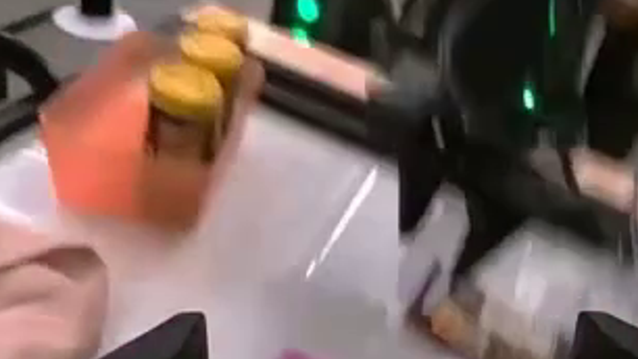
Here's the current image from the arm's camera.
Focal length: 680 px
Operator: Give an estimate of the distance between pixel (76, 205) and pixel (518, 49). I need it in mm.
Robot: Looks like 337 mm.
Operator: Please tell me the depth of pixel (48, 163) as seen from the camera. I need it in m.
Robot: I'd estimate 0.494 m.
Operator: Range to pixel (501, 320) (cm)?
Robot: Looks like 48.9 cm.
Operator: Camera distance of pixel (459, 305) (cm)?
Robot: The camera is 48.6 cm from pixel (459, 305).
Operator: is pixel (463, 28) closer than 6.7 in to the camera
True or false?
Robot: false
